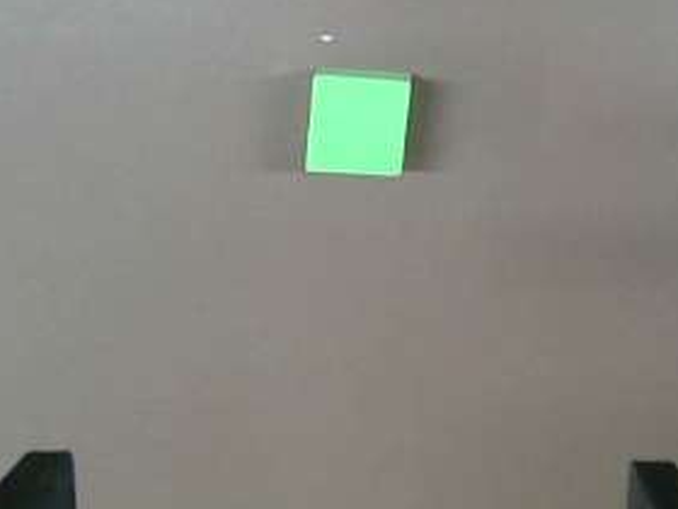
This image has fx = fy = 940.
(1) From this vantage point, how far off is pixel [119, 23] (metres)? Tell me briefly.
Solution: The estimated depth of pixel [119, 23] from the camera is 0.626 m.
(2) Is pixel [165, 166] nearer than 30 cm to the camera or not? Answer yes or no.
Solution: No
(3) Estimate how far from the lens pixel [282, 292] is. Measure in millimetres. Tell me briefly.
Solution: Relative to the camera, pixel [282, 292] sits at a depth of 667 mm.
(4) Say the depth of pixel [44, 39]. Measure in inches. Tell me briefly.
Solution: The estimated depth of pixel [44, 39] from the camera is 25.0 in.
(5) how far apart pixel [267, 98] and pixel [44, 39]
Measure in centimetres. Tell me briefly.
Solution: As the crow flies, pixel [267, 98] to pixel [44, 39] is 15.4 cm.
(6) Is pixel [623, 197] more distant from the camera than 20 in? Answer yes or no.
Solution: Yes
